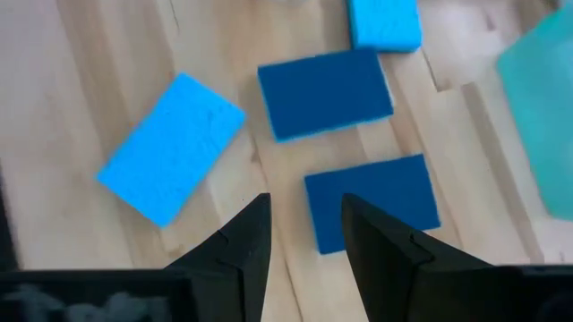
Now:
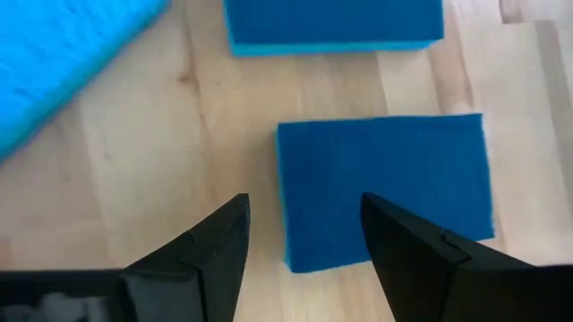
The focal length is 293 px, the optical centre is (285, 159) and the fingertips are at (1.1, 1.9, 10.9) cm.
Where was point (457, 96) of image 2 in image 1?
[412, 143]
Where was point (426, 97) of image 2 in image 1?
[391, 147]
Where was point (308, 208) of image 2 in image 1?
[326, 220]
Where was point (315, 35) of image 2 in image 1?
[319, 125]
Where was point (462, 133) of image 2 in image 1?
[412, 167]
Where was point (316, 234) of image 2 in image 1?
[332, 233]
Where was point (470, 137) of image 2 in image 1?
[418, 170]
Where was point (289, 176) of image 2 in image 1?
[314, 205]
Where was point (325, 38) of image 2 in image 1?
[324, 126]
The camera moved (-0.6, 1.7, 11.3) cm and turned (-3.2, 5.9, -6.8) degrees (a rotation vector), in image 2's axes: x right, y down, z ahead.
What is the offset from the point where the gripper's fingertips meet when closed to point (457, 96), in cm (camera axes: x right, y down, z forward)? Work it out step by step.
Same point in image 1: (412, 143)
Lens distortion: small
Without the rotation = (412, 143) rotated by (3.2, -5.9, 6.8) degrees = (380, 140)
Parallax in x = 380 − 457 = -77 px
Pixels from centre = 380 − 285 = 95 px
Depth = (focal length × move right − pixels from centre × move ahead) / parallax = (293 × (-0.6) − 95 × 11.3) / (-77) = (-175.8 − 1073.5) / (-77) = -1249.3 / (-77) = 16.2 cm
Right of the camera ≈ 9.7 cm
Down from the camera ≈ -3.6 cm
Offset = (right, down, depth) − fingertips = (9.7, -3.6, 16.2) − (1.1, 1.9, 10.9) = (8.6, -5.5, 5.3) cm
Between the fingers? no
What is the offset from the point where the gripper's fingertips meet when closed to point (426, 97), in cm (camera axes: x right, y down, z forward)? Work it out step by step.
Same point in image 1: (391, 147)
Lens distortion: small
Without the rotation = (391, 147) rotated by (3.2, -5.9, 6.8) degrees = (360, 142)
Parallax in x = 360 − 426 = -66 px
Pixels from centre = 360 − 285 = 75 px
Depth = (focal length × move right − pixels from centre × move ahead) / parallax = (293 × (-0.6) − 75 × 11.3) / (-66) = (-175.8 − 847.5) / (-66) = -1023.3 / (-66) = 15.5 cm
Right of the camera = (x − centre x) × depth / focal length = (426 − 285) × 15.5 / 293 = 7.5 cm
Down from the camera = (y − centre y) × depth / focal length = (97 − 159) × 15.5 / 293 = -3.3 cm
Offset = (right, down, depth) − fingertips = (7.5, -3.3, 15.5) − (1.1, 1.9, 10.9) = (6.4, -5.2, 4.6) cm
Between the fingers? no
